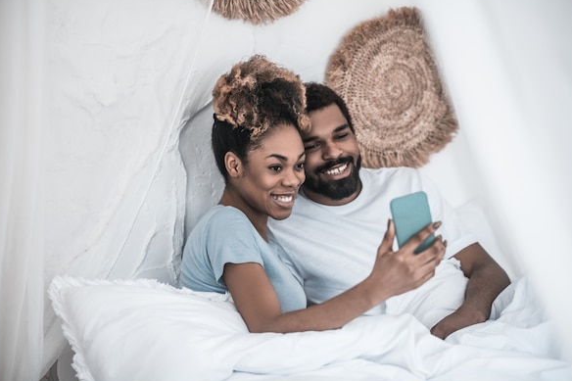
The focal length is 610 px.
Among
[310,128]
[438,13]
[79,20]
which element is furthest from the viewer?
[310,128]

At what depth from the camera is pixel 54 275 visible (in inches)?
43.7

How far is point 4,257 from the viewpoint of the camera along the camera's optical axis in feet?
3.30

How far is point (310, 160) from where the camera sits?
1.57 meters

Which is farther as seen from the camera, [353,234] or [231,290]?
[353,234]

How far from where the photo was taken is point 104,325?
1041 millimetres

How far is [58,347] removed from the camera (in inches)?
45.5

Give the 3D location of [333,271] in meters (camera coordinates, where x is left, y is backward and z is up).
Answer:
(-0.12, -1.49, -0.20)

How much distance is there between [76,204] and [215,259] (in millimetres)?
274

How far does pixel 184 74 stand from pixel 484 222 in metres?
1.04

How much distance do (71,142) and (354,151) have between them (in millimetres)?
779

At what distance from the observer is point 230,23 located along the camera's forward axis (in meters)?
1.65

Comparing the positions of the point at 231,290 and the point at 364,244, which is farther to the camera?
the point at 364,244

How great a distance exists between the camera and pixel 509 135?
2.59 ft

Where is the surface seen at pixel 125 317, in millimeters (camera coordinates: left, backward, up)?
(277, -1048, -220)

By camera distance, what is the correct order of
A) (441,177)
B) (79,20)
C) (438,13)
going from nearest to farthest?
(438,13), (79,20), (441,177)

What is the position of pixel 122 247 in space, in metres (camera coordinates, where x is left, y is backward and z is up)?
(0.34, -1.26, -0.12)

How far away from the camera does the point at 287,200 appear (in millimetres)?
1327

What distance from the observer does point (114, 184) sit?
1148 millimetres

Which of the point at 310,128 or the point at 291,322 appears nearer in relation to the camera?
the point at 291,322

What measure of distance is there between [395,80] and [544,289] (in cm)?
126

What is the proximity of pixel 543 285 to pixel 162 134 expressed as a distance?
2.48 ft

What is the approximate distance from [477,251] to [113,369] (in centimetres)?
104
